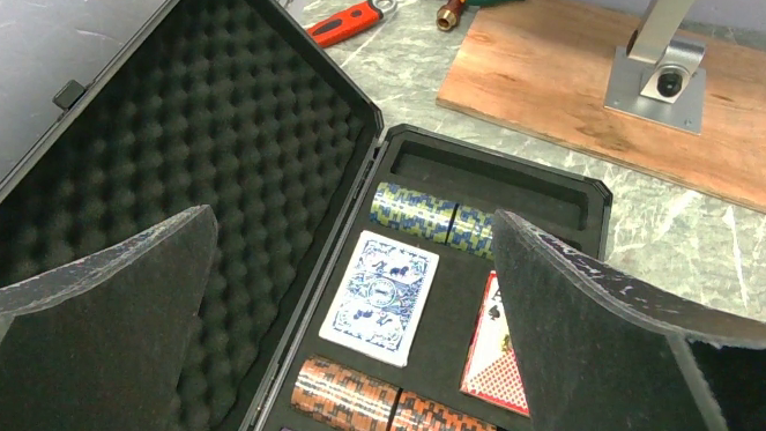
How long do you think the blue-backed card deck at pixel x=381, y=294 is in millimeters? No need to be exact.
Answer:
90 millimeters
